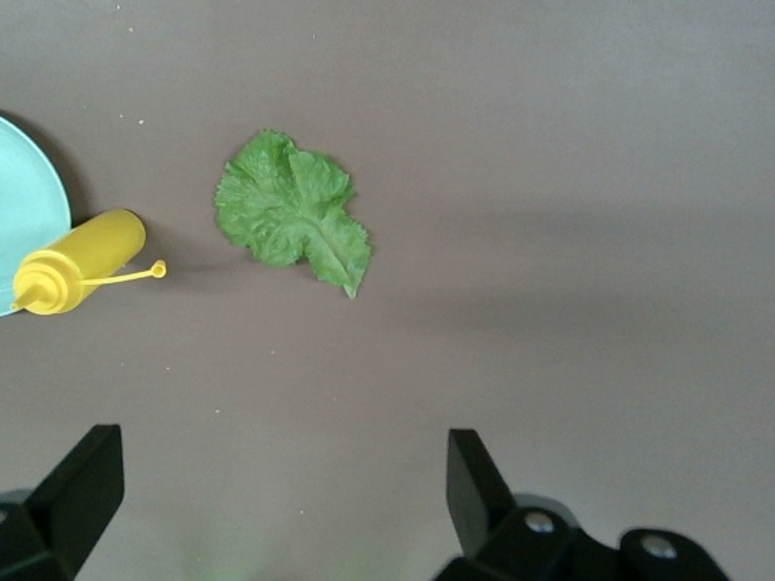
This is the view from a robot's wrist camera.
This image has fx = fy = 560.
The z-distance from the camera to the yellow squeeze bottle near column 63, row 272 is 37 cm.
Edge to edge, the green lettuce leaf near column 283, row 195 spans 14 cm.
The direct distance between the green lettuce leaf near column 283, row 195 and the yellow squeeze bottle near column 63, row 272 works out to 20 cm.
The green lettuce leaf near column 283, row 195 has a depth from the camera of 50 cm.
